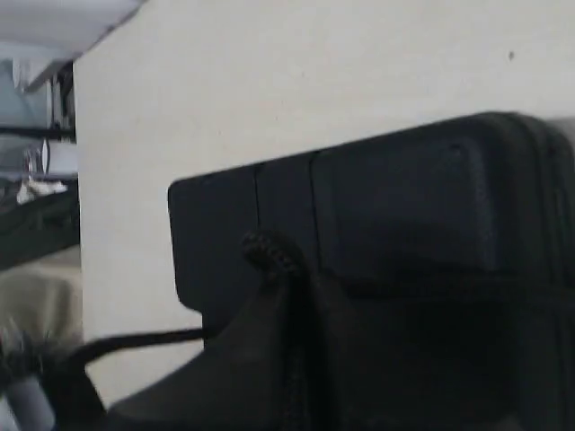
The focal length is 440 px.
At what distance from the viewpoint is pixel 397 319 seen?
14.4 cm

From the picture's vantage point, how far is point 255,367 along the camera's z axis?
2.71 inches

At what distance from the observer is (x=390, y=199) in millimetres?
149

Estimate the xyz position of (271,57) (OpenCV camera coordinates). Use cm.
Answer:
(-1.0, -9.5, 30.0)

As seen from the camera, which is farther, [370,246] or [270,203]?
[270,203]

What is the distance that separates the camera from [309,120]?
272mm

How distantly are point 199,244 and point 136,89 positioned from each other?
0.306 metres

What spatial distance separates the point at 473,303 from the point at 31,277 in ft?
3.047

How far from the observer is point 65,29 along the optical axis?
0.524 m

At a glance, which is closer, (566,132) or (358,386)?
(358,386)

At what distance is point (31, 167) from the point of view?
3571mm

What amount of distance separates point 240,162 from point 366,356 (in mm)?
268

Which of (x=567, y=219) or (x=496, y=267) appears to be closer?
(x=496, y=267)

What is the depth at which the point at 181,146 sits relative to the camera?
1.330 ft

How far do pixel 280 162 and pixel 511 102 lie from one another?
0.097 m

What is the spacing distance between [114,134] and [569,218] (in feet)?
1.664

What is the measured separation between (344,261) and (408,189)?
0.124 feet

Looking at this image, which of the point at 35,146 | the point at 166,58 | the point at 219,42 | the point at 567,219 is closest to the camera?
the point at 567,219

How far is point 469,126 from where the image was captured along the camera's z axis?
0.133 metres

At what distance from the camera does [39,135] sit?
12.324 feet

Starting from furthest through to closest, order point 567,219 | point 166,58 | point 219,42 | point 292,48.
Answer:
point 166,58 > point 219,42 > point 292,48 > point 567,219

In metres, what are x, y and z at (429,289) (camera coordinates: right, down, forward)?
(0.043, 0.028, 0.135)

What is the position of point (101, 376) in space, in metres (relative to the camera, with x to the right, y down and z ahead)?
(-0.249, 0.242, 0.603)
